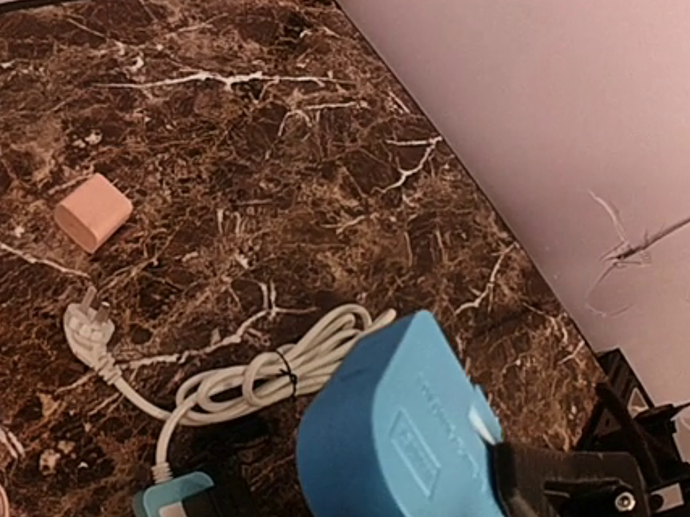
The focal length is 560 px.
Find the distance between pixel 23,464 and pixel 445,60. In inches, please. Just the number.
28.7
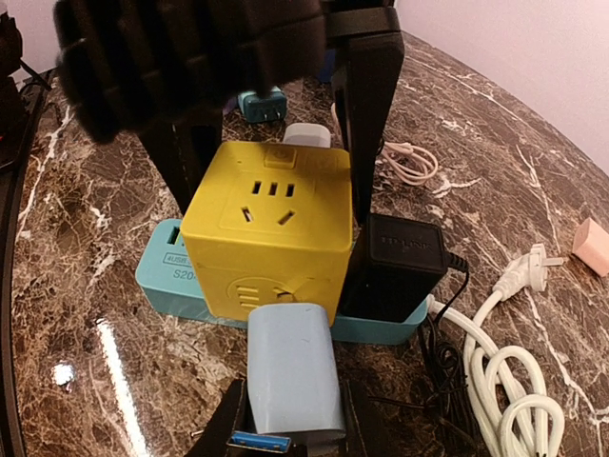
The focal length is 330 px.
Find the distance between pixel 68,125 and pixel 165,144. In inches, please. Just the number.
12.2
